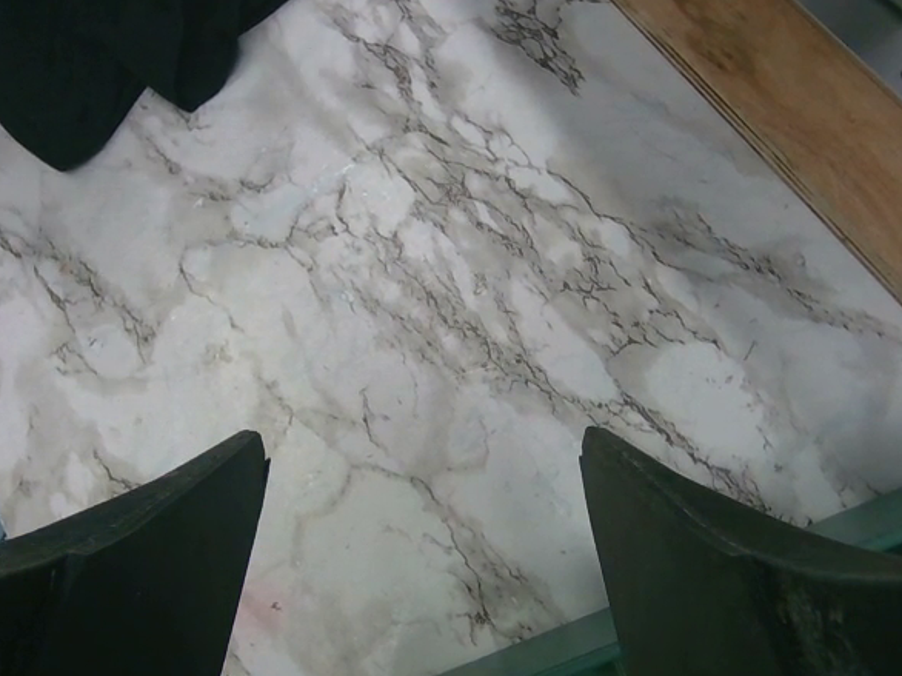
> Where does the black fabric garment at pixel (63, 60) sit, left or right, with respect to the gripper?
left
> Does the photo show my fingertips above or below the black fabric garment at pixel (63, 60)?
below
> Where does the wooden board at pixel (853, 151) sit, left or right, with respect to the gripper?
right
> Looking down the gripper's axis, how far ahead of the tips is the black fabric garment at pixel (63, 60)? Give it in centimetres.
27.8 centimetres
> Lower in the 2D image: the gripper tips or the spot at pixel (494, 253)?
the gripper tips
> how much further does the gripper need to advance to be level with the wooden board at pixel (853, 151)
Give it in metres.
0.181 metres
